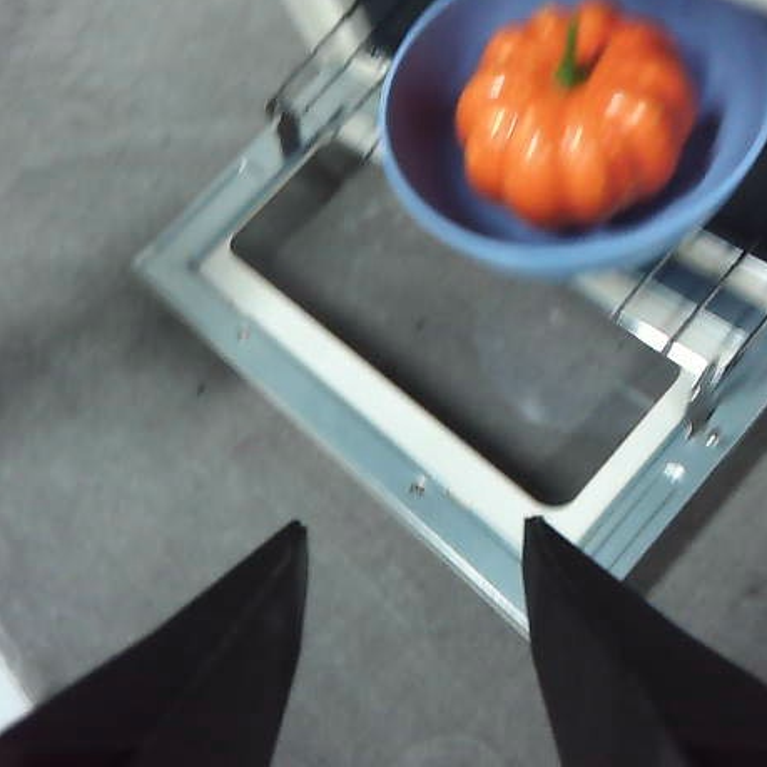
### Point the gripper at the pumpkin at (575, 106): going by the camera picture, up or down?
Up, toward the pumpkin at (575, 106).

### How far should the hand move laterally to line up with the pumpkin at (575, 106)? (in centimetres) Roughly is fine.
From here, 5 cm to the right.

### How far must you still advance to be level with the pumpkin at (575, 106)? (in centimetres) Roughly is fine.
Something like 16 cm.

